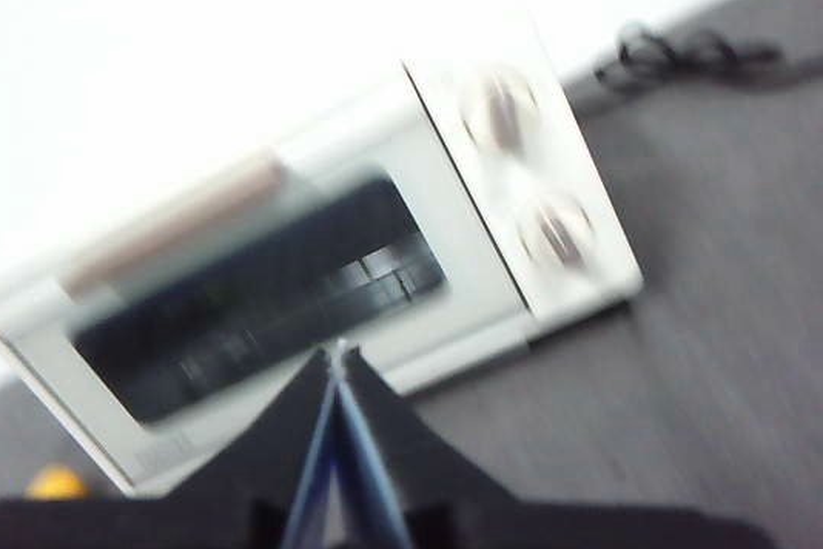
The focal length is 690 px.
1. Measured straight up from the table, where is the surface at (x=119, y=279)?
0.169 metres
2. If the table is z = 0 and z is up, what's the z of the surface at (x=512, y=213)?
0.101 metres
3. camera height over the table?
0.276 metres
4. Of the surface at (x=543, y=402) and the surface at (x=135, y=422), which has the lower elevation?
the surface at (x=543, y=402)
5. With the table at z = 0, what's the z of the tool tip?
0.207 metres
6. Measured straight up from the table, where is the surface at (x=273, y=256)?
0.138 metres
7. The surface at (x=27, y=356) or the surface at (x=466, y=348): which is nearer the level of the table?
the surface at (x=466, y=348)
